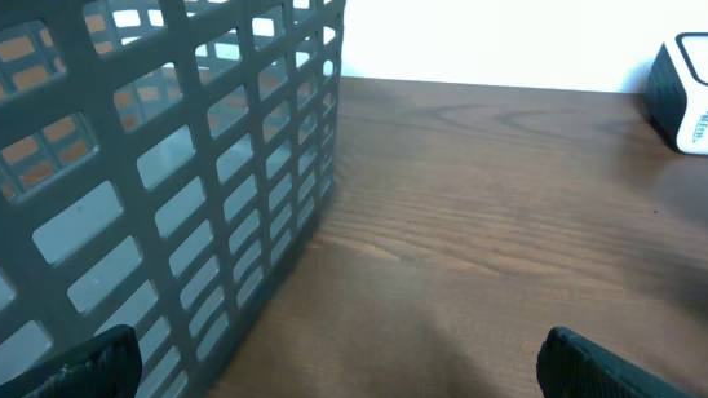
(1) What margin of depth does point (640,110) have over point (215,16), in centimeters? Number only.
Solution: 36.7
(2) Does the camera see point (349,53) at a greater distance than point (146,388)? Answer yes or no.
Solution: yes
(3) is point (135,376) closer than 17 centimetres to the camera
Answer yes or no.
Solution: yes
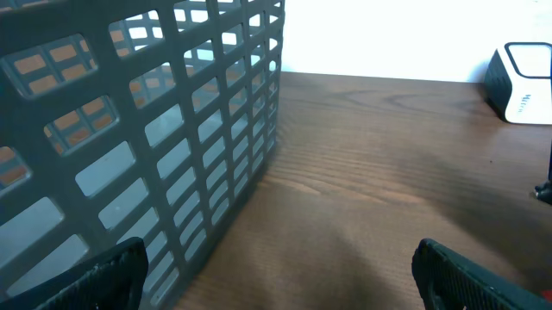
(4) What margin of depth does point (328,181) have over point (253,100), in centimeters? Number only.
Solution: 10.1
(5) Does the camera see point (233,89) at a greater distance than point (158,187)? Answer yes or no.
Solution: yes
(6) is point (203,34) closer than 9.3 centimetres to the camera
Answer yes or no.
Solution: no
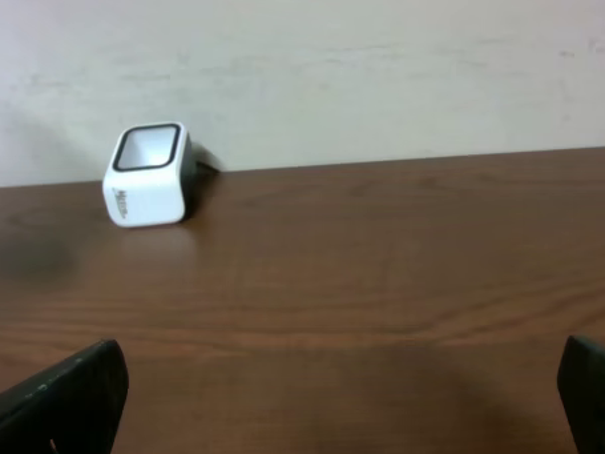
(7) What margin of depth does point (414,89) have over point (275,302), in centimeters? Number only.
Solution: 18.4
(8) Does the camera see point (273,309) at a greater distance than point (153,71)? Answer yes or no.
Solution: no
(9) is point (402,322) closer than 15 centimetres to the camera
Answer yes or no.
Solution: no
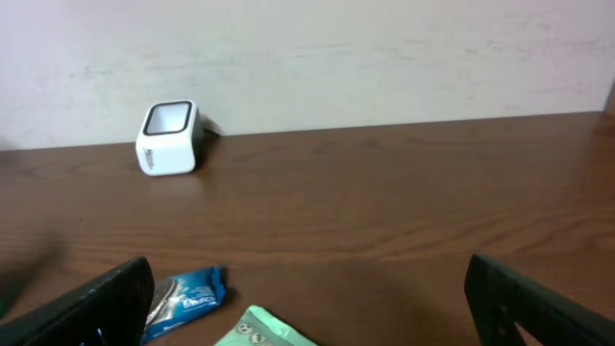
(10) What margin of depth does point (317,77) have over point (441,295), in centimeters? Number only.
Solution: 29.6
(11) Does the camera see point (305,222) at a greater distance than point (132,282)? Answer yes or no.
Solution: yes
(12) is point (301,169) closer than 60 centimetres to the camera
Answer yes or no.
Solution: yes
